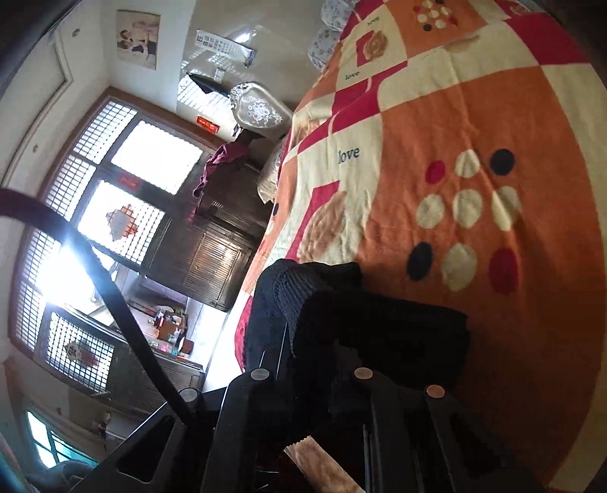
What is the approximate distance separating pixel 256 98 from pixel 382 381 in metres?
1.765

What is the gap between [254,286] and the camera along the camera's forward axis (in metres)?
0.481

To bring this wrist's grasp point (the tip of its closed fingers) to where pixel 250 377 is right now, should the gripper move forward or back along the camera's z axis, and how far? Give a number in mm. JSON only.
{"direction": "back", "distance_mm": 49}

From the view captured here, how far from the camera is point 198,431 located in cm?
6.1

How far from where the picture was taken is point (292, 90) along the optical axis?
1.325 meters

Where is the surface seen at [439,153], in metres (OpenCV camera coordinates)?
(0.141, -0.120, 0.194)

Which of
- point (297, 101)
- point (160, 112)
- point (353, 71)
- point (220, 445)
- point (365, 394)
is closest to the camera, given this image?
point (220, 445)

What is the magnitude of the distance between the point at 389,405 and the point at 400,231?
0.182 meters

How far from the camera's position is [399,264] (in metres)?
0.198

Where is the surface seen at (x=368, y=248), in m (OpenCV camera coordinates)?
(0.068, -0.022, 0.244)

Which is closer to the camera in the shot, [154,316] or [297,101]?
[297,101]

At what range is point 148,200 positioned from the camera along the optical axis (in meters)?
1.973

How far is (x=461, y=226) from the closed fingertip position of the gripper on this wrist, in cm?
14.4

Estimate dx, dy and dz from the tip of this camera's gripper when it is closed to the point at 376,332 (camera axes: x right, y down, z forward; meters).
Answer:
(0.043, 0.003, 0.008)

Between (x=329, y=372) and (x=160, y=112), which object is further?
(x=160, y=112)

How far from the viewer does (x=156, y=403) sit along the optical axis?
183.7 cm

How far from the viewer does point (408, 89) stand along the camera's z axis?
0.219 m

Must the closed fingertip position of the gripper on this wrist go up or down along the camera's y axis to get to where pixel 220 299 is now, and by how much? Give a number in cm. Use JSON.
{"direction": "down", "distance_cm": 31.0}

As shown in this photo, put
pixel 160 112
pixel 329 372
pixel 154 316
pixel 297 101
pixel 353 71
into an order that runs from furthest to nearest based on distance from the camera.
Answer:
pixel 154 316
pixel 160 112
pixel 297 101
pixel 353 71
pixel 329 372

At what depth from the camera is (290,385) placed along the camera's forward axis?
0.082 meters

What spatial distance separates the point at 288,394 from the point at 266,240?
49.9cm

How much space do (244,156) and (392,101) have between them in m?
1.627

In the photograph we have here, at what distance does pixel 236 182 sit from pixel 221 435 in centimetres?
189.5

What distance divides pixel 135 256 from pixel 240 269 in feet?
3.983

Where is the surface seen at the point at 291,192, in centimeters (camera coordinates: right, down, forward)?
(-3.1, -17.2, 50.9)

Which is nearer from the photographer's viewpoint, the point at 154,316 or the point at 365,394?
the point at 365,394

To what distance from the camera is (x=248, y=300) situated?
0.468m
